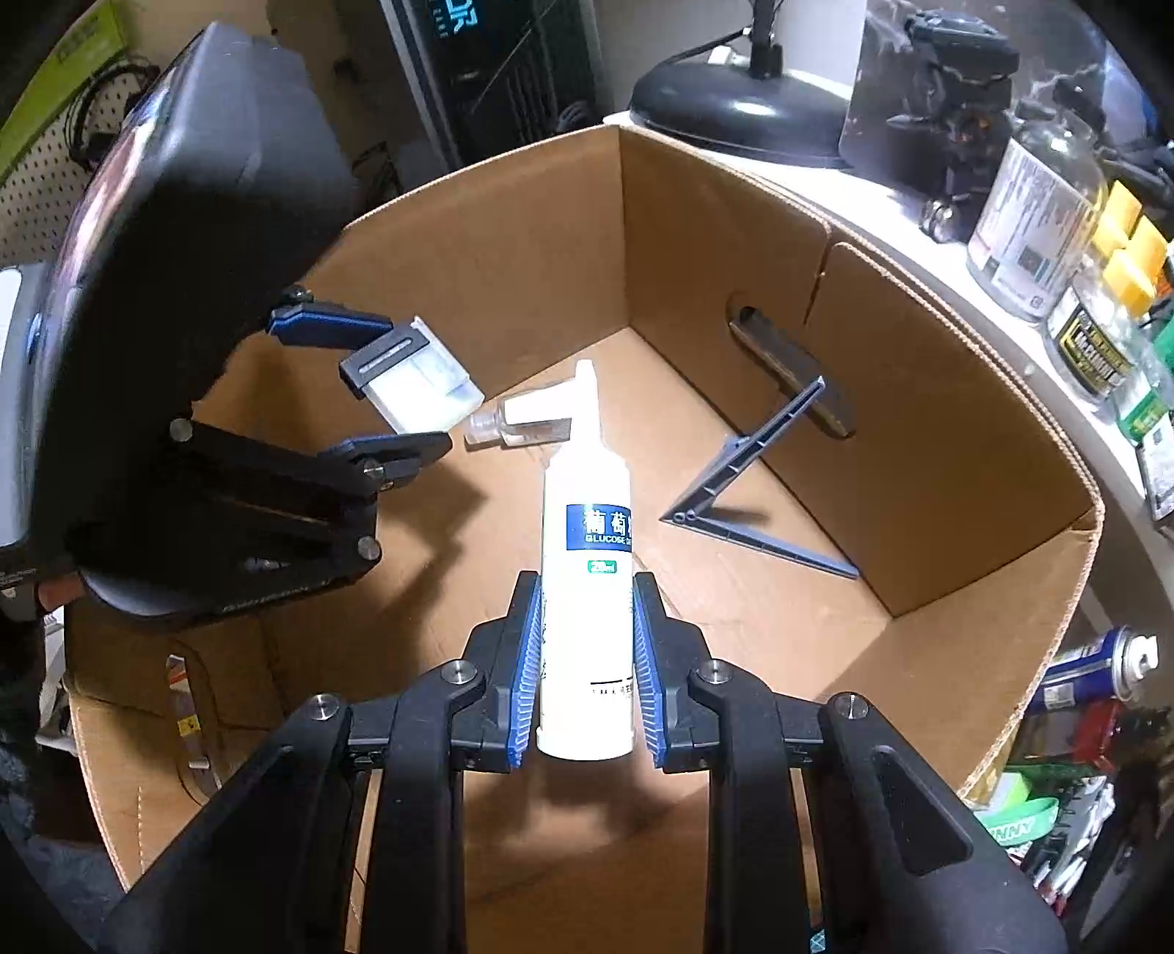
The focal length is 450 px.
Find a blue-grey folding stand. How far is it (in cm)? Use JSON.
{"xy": [730, 467], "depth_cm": 19.8}
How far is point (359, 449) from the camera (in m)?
0.129
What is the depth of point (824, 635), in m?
0.200
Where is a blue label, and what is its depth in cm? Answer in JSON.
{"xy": [588, 544], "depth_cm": 10.6}
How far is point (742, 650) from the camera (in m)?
0.204
